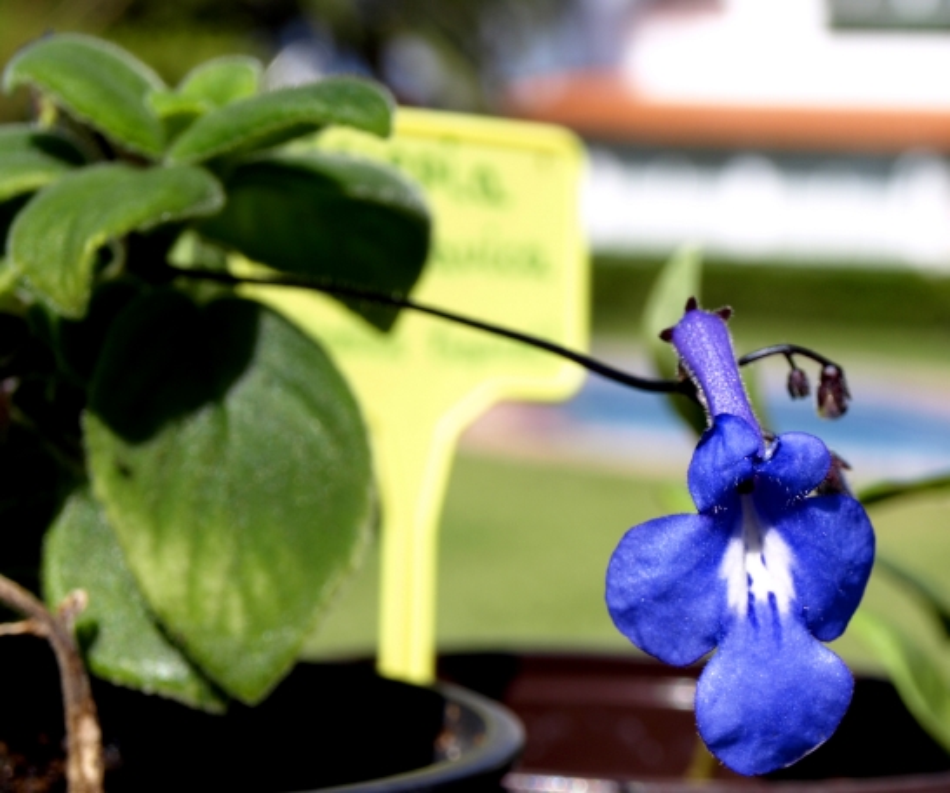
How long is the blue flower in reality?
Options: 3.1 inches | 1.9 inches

1.9 inches

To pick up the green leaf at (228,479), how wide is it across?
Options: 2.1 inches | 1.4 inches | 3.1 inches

1.4 inches

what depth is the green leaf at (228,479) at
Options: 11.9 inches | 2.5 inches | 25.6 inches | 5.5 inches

11.9 inches

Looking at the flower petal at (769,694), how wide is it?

0.6 inches

